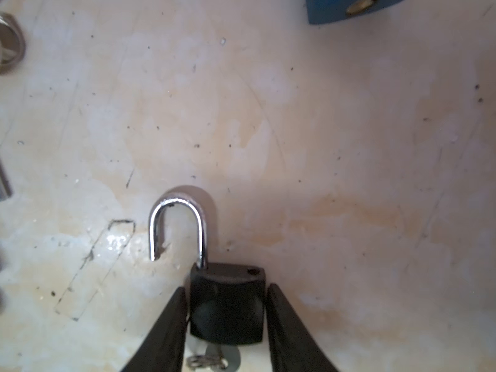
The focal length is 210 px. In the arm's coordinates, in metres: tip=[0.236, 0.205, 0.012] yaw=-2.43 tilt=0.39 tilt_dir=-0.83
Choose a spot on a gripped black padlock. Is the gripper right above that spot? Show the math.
Gripped black padlock: pixel (226, 302)
Spot straight below the gripper: (222, 301)
Error right in the image ≈ 0.002 m
Error up in the image ≈ 0.007 m
Image right, in the arm's axes = (cos(yaw), sin(yaw)) = (cos(-2.43), sin(-2.43)) = (-0.757, -0.653)
Image up, in the arm's axes = (-sin(yaw), cos(yaw)) = (0.653, -0.757)
Move = error right * image right + error up * image up = 0.002 * (-0.757, -0.653) + 0.007 * (0.653, -0.757) = (0.003, -0.007) m
Goal = tip + move = (0.236, 0.205) + (0.003, -0.007) = (0.239, 0.198) m
Length of the move = sqrt(0.003^2 + (-0.007)^2) = 0.008 m
Lined up (within 0.02 m)? 0.008 < 0.02, so yes
